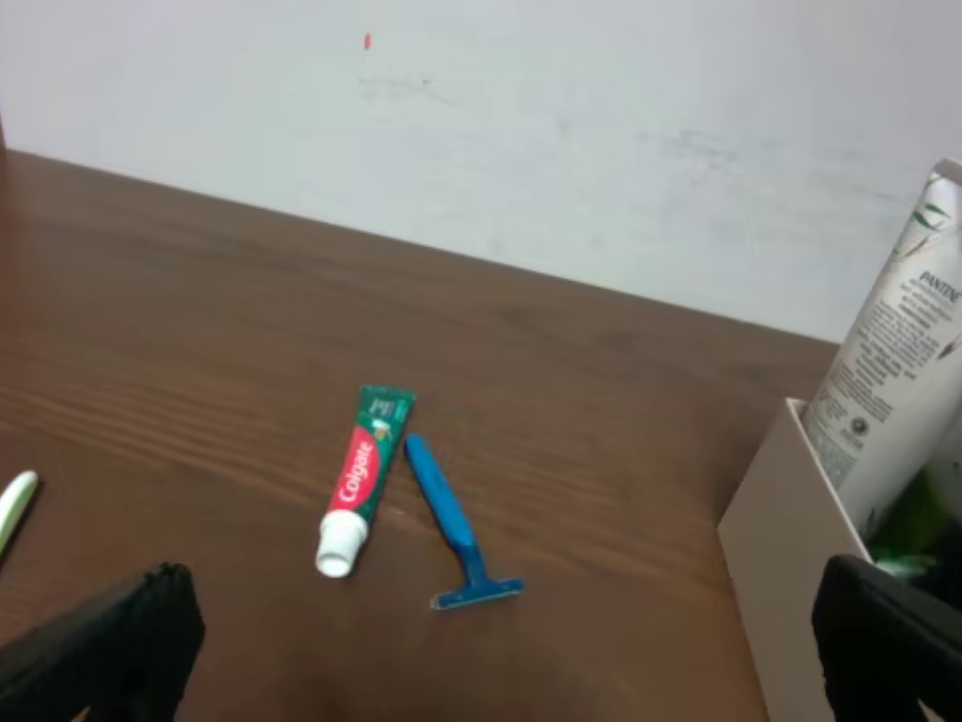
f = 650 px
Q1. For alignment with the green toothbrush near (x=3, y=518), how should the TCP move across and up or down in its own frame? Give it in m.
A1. left by 0.208 m / down by 0.108 m

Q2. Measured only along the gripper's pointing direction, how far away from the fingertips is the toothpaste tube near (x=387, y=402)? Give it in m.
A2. 0.267 m

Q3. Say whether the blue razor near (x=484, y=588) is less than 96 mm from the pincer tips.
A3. no

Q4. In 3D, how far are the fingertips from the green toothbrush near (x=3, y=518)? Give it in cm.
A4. 27.6 cm

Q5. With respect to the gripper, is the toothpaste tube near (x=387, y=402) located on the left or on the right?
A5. left

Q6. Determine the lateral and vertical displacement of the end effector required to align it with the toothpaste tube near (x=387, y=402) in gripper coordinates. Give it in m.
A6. left by 0.063 m / down by 0.119 m

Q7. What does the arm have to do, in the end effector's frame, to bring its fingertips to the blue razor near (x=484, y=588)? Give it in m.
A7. left by 0.004 m / down by 0.148 m / forward by 0.148 m

